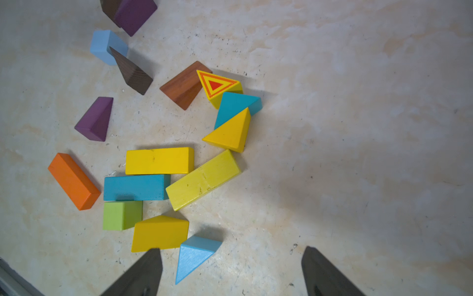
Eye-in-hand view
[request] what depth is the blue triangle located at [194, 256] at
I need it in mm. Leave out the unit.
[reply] 165
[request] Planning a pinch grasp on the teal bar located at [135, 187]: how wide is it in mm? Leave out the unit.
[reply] 29
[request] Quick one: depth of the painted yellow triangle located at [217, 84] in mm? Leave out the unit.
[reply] 180
